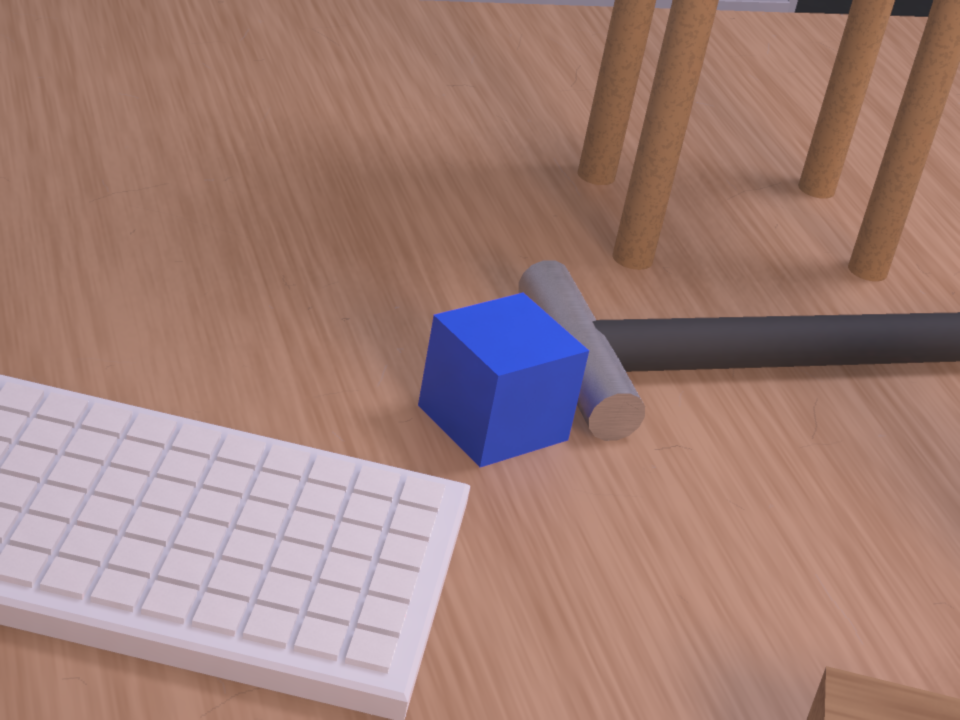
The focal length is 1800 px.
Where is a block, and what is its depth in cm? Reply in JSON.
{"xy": [502, 378], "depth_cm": 75.1}
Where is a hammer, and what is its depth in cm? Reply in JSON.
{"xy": [721, 344], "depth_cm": 85.3}
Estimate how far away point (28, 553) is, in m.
0.66
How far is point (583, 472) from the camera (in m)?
0.79
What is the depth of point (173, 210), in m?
0.91
